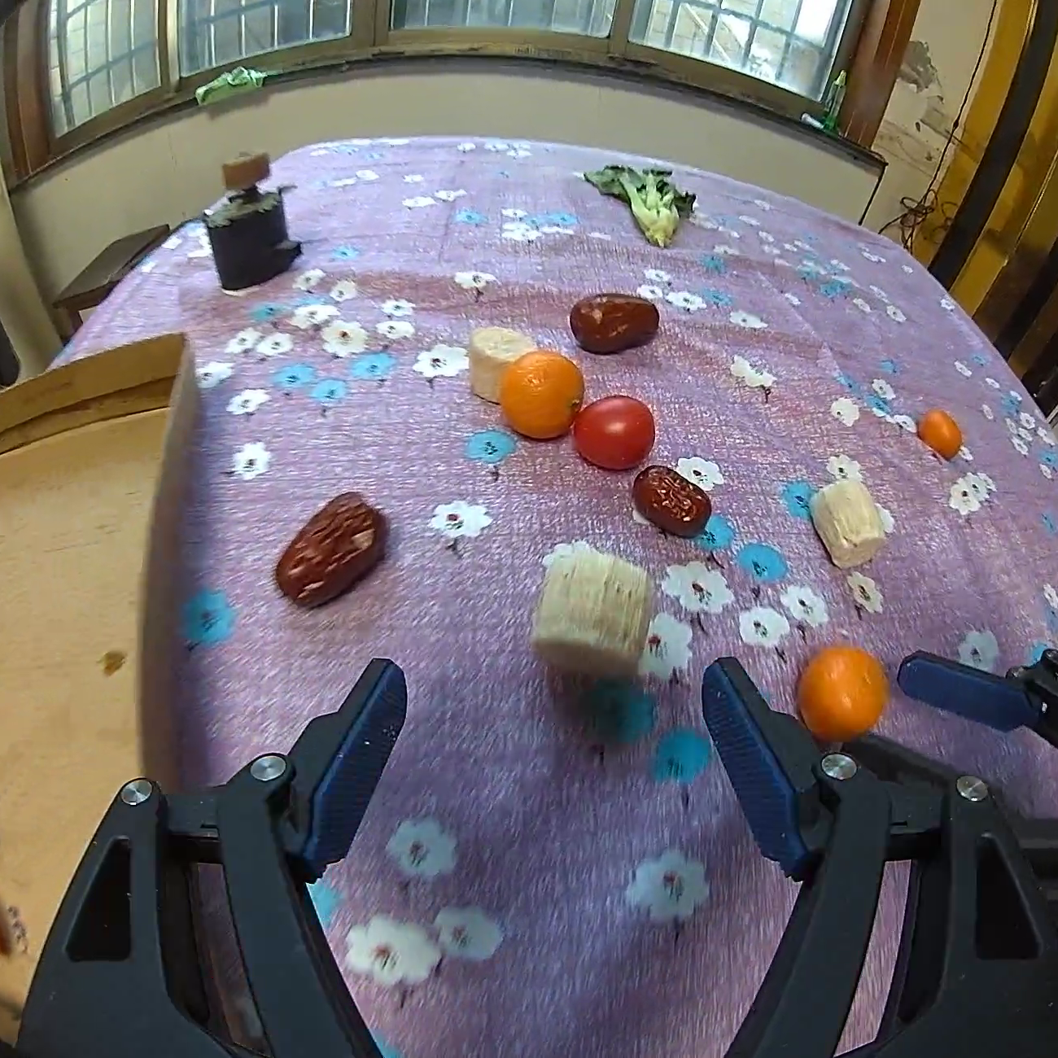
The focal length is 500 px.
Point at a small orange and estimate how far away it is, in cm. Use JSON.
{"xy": [544, 383], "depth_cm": 18.9}
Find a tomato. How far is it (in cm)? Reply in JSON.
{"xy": [616, 427], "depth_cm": 19.0}
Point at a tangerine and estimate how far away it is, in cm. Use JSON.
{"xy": [937, 427], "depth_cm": 24.4}
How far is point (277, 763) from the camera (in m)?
0.072
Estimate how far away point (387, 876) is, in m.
0.113
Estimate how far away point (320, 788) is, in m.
0.069
